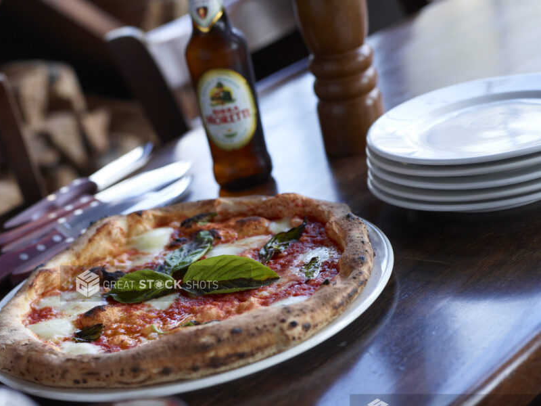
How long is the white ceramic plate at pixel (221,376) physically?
10.5 in
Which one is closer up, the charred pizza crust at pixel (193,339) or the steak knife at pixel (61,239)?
the charred pizza crust
